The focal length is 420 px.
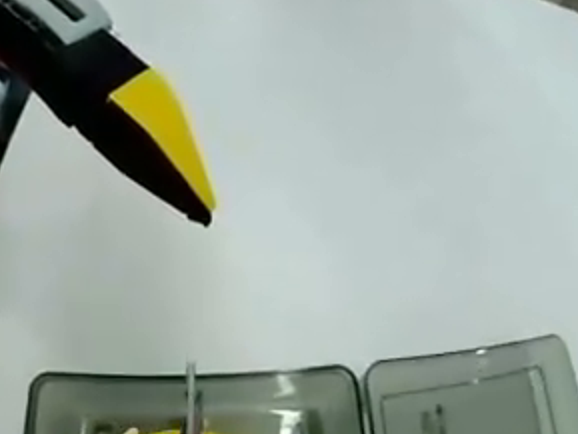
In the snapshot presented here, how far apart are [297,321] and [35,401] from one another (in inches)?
4.81

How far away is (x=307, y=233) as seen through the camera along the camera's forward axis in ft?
0.762

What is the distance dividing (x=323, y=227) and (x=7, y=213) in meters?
0.192

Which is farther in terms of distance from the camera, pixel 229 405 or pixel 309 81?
pixel 309 81

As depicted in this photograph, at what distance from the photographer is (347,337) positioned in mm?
196

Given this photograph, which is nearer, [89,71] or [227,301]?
[89,71]

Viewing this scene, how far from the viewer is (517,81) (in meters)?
0.390

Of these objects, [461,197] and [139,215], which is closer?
[139,215]

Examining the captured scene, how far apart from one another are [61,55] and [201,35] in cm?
29.3

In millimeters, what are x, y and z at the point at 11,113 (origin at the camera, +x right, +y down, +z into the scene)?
(-544, -224, 700)

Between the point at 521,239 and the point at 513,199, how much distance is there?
0.035 metres

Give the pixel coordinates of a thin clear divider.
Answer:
[189,401]

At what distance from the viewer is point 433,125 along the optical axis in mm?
312

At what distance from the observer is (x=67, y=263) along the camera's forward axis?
7.97 inches

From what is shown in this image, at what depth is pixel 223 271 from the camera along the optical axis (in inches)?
8.32

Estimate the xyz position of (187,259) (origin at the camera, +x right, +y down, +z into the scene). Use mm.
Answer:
(-52, 22, 213)

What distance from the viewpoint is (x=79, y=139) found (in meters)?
0.266

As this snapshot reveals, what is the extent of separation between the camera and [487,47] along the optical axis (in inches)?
17.10
